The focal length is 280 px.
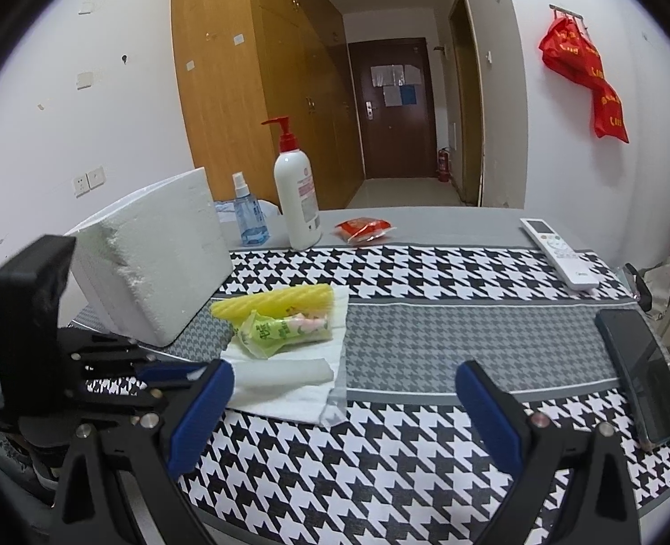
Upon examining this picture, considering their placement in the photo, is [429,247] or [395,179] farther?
[395,179]

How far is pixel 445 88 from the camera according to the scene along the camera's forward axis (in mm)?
2706

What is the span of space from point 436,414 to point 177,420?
0.542 ft

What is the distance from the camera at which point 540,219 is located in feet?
1.332

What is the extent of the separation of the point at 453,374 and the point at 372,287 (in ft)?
0.468

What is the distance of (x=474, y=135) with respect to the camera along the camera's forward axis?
2.166 meters

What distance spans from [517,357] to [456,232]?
248mm

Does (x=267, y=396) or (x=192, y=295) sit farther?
(x=192, y=295)

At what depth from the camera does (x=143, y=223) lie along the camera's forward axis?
0.766 ft

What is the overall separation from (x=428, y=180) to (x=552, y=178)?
8.576 feet

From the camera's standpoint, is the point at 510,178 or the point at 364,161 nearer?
the point at 510,178

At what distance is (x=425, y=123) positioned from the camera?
3.139 meters

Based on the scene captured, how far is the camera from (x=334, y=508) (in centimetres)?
11.9

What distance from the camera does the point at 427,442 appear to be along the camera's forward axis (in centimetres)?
14.9

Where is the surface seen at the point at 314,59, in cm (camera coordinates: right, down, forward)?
(-18.7, -178.8, 179.1)

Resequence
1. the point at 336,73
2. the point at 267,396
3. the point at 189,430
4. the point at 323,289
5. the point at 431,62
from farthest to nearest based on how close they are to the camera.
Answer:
the point at 431,62, the point at 336,73, the point at 323,289, the point at 267,396, the point at 189,430

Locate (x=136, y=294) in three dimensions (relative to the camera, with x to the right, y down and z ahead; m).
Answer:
(-0.203, 0.020, 0.227)

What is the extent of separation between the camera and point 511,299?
0.814 feet

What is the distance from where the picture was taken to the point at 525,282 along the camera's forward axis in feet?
0.875

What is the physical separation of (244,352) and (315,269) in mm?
152

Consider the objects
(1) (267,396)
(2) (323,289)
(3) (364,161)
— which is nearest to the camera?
(1) (267,396)

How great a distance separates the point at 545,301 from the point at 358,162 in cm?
350.3

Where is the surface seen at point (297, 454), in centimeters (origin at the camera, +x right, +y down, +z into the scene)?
(-2.6, 12.2, 15.6)
